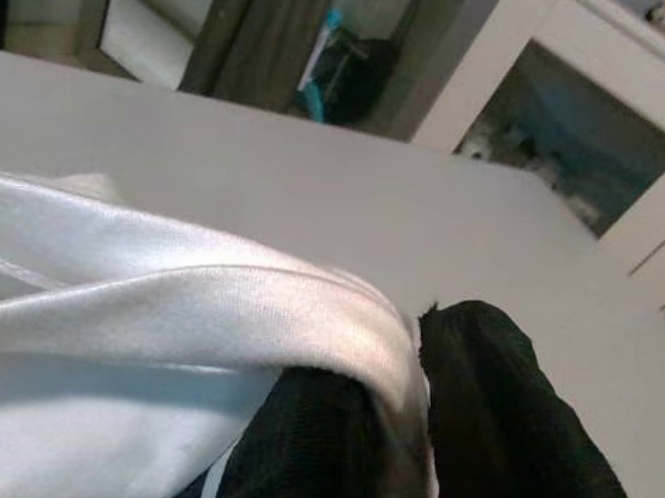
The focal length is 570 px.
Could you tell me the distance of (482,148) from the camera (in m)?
0.983

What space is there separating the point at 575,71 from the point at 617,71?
0.197ft

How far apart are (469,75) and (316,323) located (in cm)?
87.7

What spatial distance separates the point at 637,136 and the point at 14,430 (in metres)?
0.912

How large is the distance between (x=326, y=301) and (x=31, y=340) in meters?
0.045

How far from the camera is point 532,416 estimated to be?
0.065 meters

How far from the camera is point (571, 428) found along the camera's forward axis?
0.214 feet

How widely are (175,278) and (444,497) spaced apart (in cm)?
4.5

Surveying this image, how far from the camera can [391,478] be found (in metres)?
0.074

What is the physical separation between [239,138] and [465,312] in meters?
0.362

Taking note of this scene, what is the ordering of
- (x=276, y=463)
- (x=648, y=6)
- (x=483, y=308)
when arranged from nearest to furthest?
(x=276, y=463)
(x=483, y=308)
(x=648, y=6)

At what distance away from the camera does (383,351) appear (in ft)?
0.245

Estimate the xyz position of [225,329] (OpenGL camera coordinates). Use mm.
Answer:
(-14, -10, -73)

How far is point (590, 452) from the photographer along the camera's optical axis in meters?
0.063

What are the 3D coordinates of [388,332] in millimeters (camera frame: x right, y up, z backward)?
(8, -11, -77)

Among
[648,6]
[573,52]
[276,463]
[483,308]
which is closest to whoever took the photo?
[276,463]

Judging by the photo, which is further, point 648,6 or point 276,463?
point 648,6

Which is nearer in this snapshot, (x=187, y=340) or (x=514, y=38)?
(x=187, y=340)

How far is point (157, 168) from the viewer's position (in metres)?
0.347

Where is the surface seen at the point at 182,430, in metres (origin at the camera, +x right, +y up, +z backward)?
(-0.024, -0.030, -0.091)

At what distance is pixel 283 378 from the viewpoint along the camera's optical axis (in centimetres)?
7.1

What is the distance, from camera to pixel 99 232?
0.091m

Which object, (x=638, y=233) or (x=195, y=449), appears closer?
(x=195, y=449)
